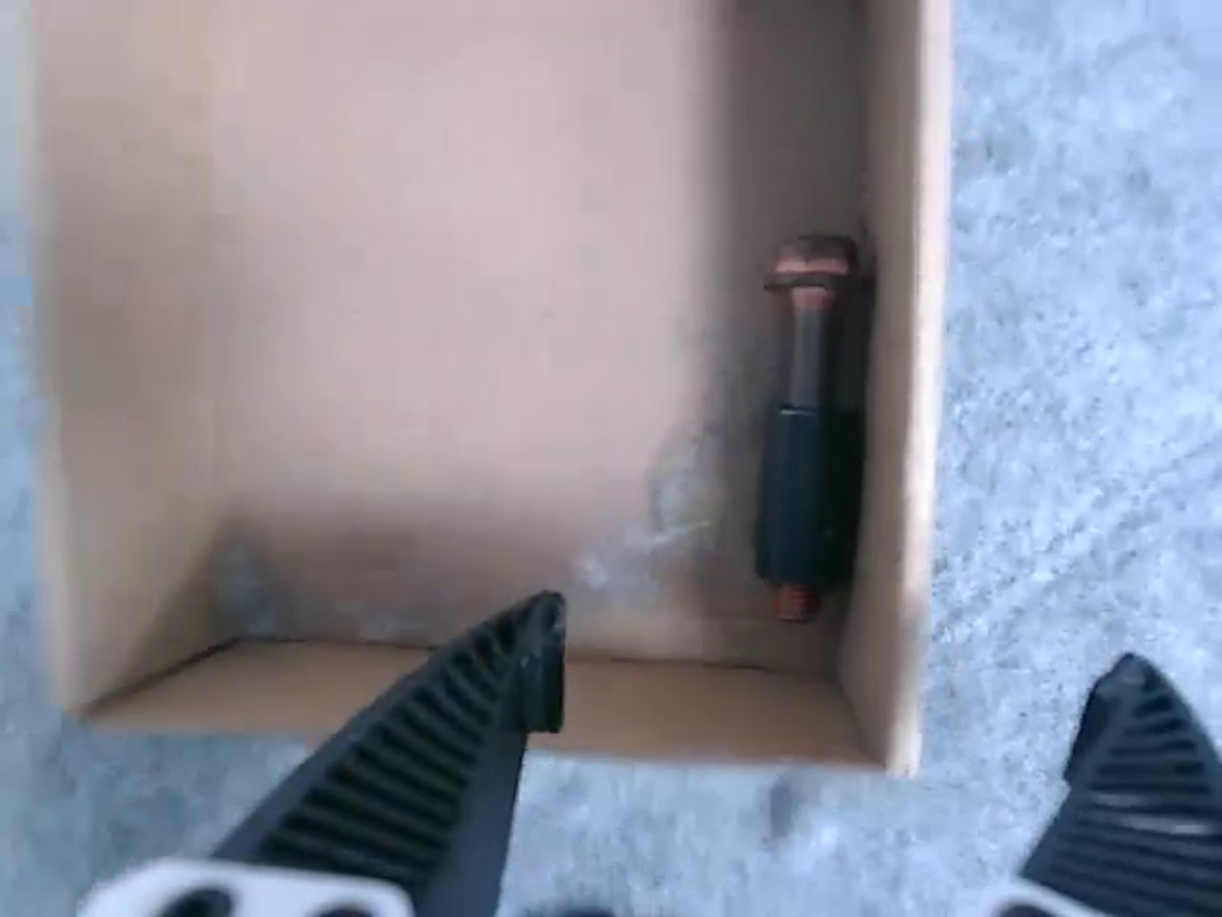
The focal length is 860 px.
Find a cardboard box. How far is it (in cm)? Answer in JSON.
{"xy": [405, 304], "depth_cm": 19.3}
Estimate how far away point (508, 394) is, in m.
0.19
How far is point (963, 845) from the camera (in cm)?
18.5
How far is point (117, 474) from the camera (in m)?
0.17
